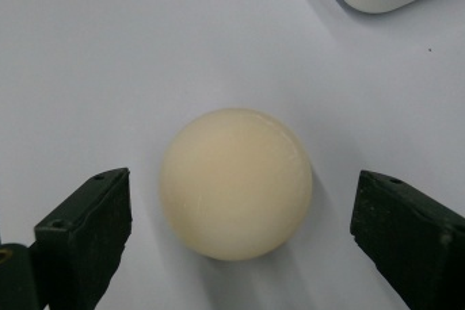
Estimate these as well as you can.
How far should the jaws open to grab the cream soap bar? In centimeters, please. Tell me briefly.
Width-wise, the cream soap bar comes in at 6.2 centimeters.

